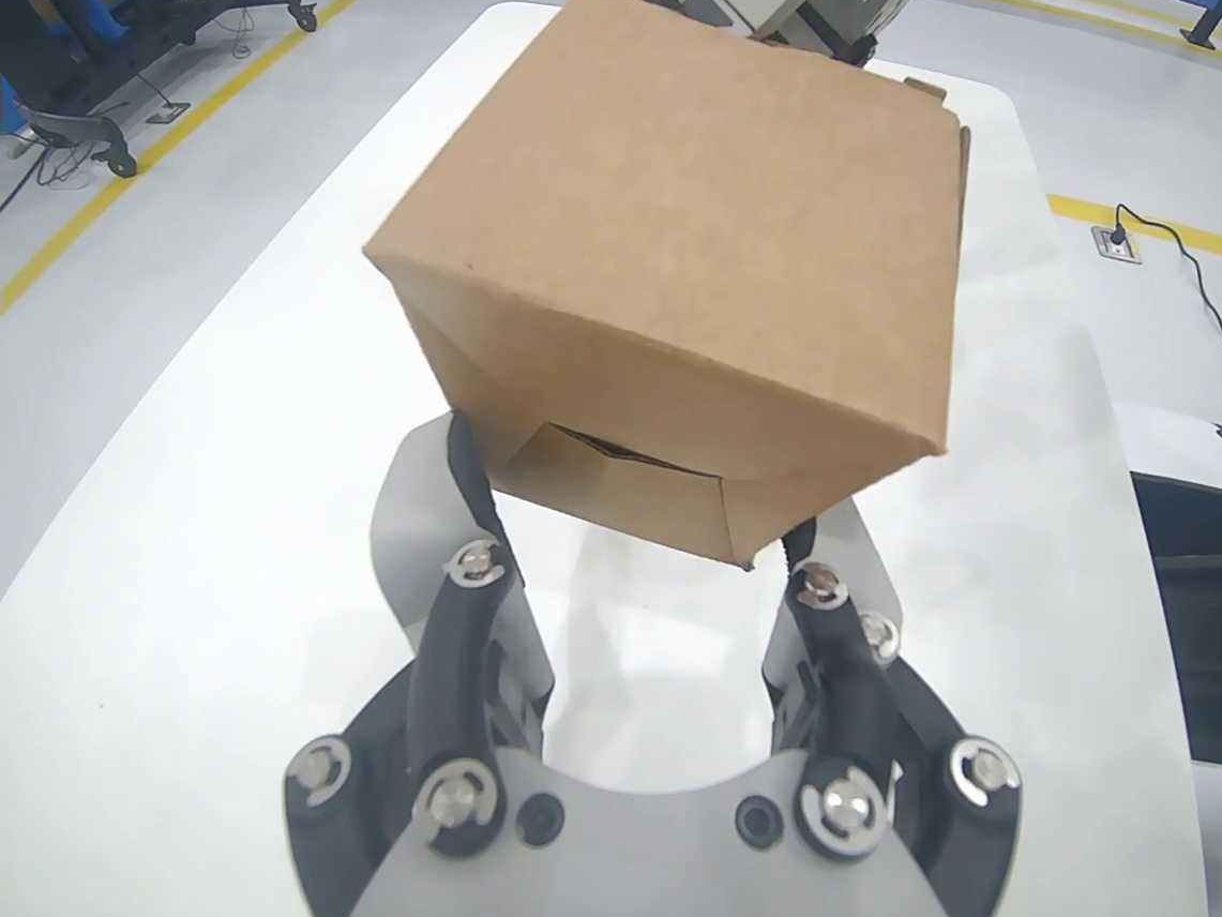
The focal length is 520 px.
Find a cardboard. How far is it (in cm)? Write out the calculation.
Position in the image: (673, 267)
Edge pixels: (407, 194), (949, 366)
Apparent size = sqrt((949 - 407)^2 + (366 - 194)^2) = 569 px
Actual size ≈ 8.4 cm
Distance from the camera = focal length * actual size / apparent size = 520 * 8.4 / 569 = 7.7 cm
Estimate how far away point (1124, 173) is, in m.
1.498
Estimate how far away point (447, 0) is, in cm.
200.1
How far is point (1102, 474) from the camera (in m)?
0.300
